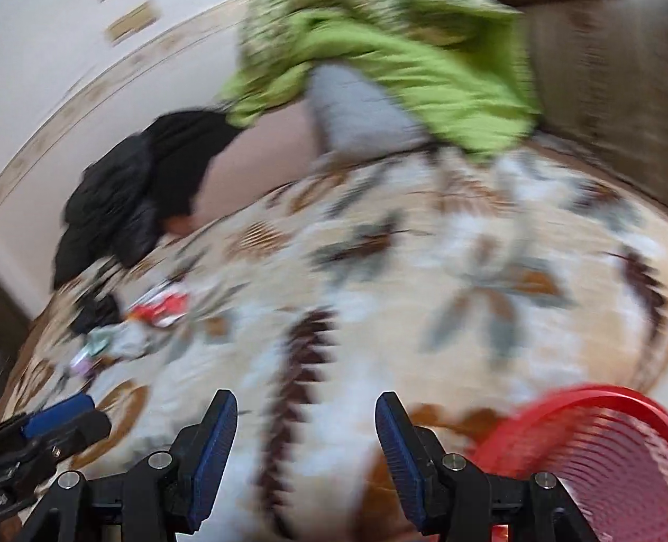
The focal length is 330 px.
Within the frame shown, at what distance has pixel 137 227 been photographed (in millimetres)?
698

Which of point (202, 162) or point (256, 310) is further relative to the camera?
point (202, 162)

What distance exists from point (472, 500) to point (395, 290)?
0.27m

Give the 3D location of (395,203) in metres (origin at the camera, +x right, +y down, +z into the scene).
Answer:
(0.094, -0.104, 0.484)

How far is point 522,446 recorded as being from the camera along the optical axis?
0.17 metres

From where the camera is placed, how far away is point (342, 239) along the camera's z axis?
447mm

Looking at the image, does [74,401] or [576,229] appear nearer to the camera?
[74,401]

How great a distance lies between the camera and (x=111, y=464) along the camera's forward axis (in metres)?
0.24

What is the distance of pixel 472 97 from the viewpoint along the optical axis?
56.0 centimetres

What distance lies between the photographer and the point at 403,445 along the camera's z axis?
8.5 centimetres

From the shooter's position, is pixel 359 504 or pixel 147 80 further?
pixel 147 80

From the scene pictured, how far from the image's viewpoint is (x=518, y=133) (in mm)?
522

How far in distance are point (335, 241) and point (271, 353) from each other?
0.626 feet

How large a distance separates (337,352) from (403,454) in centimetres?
20.8

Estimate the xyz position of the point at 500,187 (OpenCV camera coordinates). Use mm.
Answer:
(240, -126, 417)

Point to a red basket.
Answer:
[629,488]

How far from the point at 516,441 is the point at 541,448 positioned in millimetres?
29

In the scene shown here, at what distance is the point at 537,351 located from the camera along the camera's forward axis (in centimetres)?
21.9
